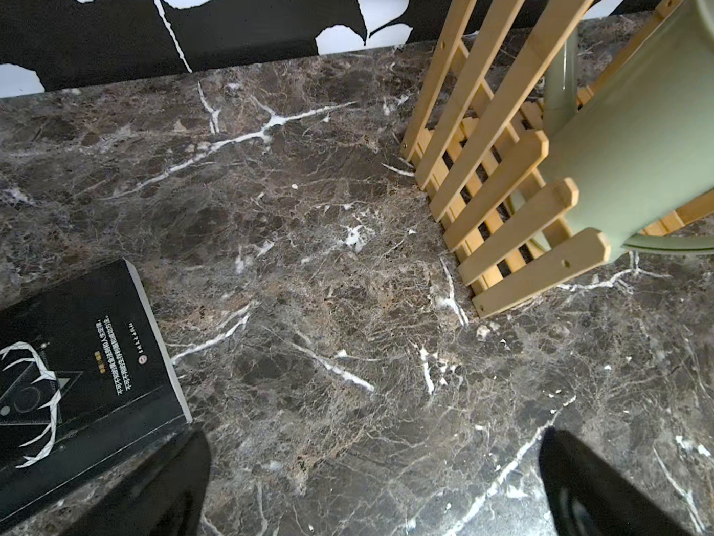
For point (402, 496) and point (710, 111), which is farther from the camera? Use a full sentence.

Between point (402, 496) and point (710, 111), the one lying at greater depth is point (402, 496).

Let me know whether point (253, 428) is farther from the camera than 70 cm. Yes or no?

No.

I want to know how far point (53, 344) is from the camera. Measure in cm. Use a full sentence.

Measured from the camera, point (53, 344) is 29.0 cm away.

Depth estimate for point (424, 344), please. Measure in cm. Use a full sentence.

The range from the camera to point (424, 344) is 33.6 cm.

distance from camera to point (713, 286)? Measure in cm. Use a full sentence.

Seen from the camera, point (713, 286) lies at a depth of 39.1 cm.

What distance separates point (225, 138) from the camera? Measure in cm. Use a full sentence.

The depth of point (225, 138) is 38.3 cm.

